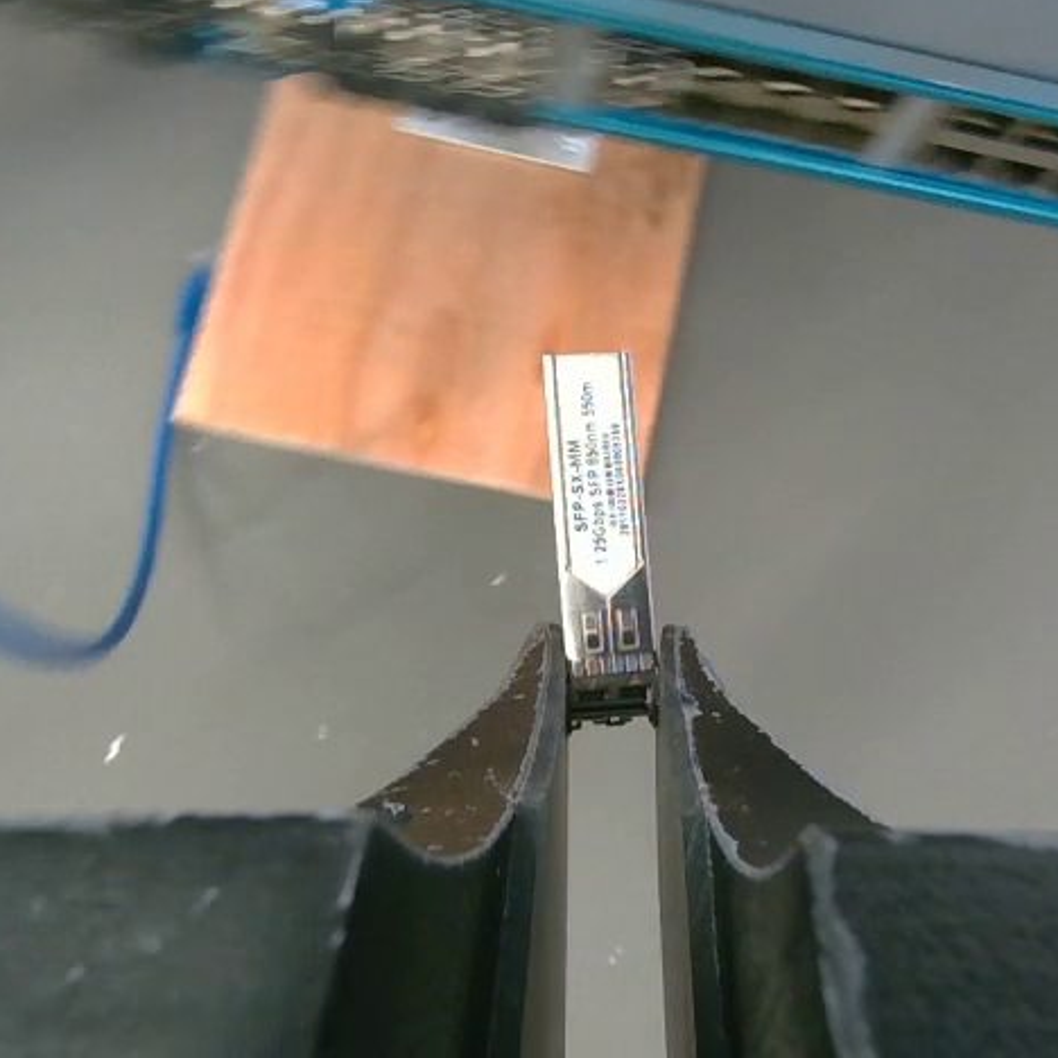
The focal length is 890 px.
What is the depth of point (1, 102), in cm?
43.6
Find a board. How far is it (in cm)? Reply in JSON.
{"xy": [401, 279], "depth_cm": 43.7}
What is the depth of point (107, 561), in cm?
40.6
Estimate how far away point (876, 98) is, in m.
0.164
